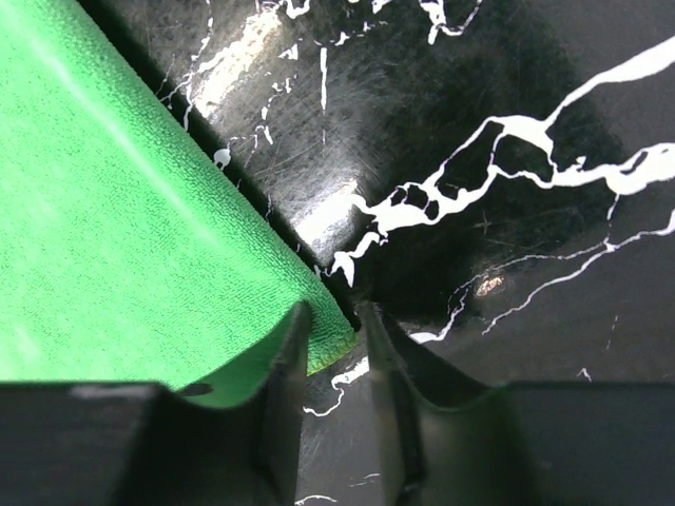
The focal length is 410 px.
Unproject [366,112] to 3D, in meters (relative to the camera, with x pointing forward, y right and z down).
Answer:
(0.127, 0.008, -0.045)

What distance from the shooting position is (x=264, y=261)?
0.470 feet

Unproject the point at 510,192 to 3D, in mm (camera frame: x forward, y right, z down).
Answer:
(126, 52, -20)

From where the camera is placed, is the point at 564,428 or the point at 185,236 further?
the point at 185,236

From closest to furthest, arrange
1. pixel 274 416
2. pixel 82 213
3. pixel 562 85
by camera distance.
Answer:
1. pixel 274 416
2. pixel 562 85
3. pixel 82 213

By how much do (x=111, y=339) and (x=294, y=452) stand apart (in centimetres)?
11.6

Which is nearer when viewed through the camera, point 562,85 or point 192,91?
point 562,85

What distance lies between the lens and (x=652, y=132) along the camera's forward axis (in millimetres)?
112

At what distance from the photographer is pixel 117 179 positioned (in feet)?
0.481

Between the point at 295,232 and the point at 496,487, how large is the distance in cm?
11.9

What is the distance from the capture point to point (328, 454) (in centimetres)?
18.4

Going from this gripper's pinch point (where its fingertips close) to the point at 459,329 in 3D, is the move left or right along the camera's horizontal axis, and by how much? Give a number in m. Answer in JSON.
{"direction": "right", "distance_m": 0.044}

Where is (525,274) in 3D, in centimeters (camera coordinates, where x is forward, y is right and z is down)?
(13.4, 6.0, 0.6)

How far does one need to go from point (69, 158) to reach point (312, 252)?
0.310 feet

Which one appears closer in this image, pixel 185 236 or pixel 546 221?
pixel 546 221

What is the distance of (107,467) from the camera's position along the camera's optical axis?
3.0 centimetres

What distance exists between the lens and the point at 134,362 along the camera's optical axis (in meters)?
0.179

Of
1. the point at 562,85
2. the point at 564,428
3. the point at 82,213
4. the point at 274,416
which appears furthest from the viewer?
the point at 82,213

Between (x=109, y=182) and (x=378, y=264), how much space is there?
0.101 m

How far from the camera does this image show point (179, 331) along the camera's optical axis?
0.167 m

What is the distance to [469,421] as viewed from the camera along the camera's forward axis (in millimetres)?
42

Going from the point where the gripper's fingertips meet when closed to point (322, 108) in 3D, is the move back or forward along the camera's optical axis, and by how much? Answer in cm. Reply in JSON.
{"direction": "back", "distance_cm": 2.0}

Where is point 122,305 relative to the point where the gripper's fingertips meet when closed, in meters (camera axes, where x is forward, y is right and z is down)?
(0.019, -0.088, 0.000)

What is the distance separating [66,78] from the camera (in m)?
0.134

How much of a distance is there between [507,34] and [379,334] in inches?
3.50

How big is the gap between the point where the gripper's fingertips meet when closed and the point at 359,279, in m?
0.014

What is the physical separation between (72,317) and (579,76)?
0.209 m
